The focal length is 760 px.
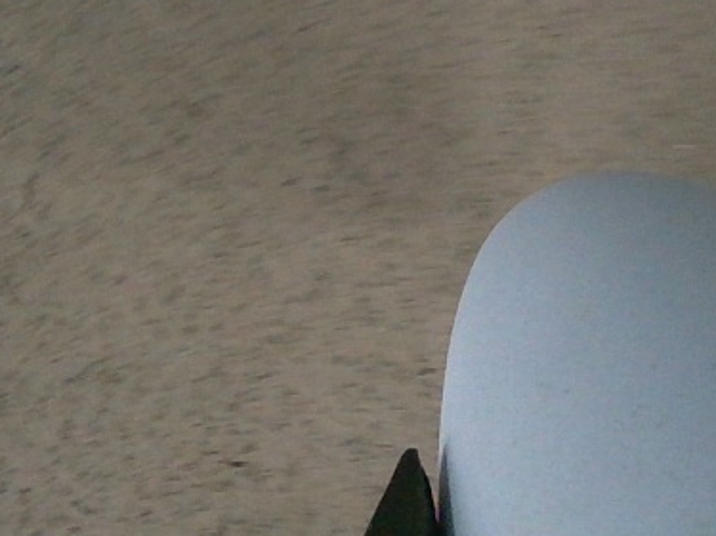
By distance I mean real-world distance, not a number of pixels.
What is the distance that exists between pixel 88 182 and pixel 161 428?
8.5 cm

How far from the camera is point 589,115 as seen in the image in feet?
0.808

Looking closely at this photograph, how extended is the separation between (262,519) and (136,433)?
5.0 centimetres

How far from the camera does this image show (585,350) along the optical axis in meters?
0.082

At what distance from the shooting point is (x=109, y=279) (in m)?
0.252

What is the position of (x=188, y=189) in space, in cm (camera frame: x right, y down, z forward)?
(-5.6, -2.6, 25.4)

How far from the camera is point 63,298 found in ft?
0.829

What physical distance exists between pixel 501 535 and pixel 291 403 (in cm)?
17.8

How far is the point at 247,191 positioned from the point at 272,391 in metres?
0.066

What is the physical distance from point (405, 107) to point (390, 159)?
0.058 ft

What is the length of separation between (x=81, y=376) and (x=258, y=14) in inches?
5.26

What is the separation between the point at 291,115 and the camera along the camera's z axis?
0.254 meters

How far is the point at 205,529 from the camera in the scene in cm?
24.2

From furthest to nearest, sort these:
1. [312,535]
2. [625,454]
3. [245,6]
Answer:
1. [245,6]
2. [312,535]
3. [625,454]

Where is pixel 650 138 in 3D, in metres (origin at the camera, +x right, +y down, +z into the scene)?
(0.093, -0.041, 0.244)

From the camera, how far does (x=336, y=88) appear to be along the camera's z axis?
254 millimetres

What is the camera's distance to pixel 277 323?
247 millimetres

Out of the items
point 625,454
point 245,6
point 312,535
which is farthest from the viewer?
point 245,6

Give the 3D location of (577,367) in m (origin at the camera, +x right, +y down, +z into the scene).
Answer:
(0.023, 0.011, 0.080)

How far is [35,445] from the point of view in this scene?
248 millimetres

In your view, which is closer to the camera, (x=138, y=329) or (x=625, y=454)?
(x=625, y=454)

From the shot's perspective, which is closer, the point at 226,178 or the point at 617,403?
the point at 617,403

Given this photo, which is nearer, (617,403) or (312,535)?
(617,403)
